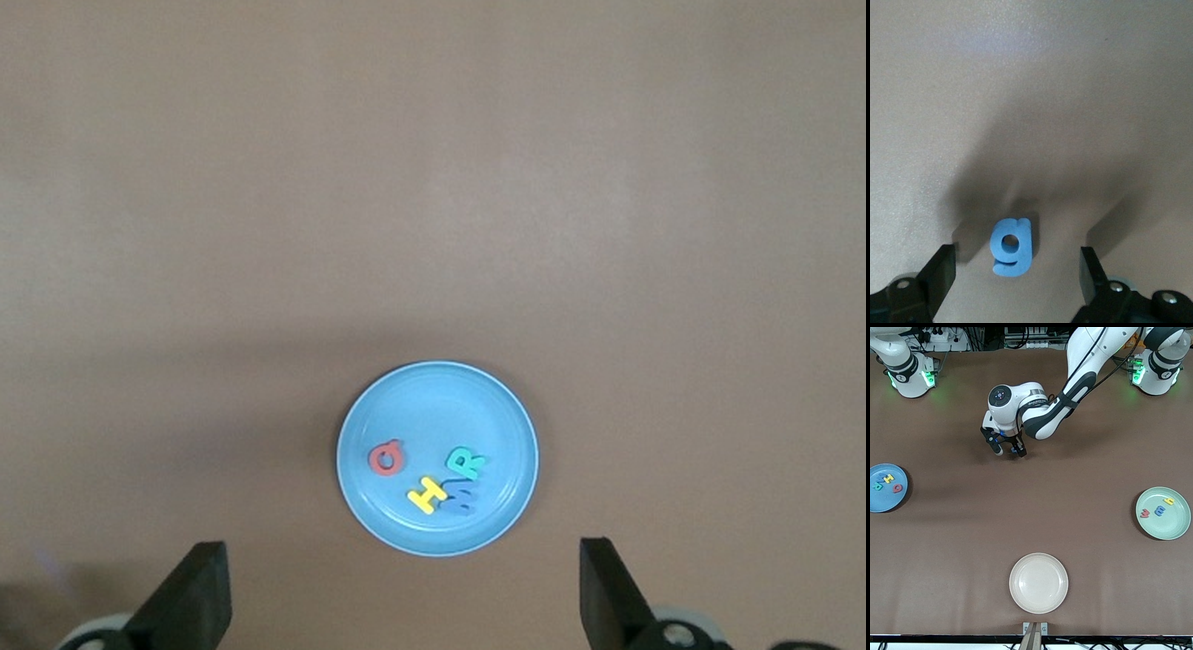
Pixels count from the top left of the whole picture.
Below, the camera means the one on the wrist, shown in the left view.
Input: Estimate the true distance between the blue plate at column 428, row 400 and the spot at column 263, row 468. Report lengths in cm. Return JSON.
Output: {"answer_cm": 18.3}
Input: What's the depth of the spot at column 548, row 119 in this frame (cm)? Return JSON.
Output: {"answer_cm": 57.4}
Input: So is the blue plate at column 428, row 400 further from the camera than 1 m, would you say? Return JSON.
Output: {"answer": false}
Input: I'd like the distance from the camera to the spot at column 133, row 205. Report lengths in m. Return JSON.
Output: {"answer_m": 0.586}
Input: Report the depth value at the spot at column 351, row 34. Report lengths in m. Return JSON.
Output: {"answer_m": 0.569}
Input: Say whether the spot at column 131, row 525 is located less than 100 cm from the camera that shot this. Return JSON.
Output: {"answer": true}
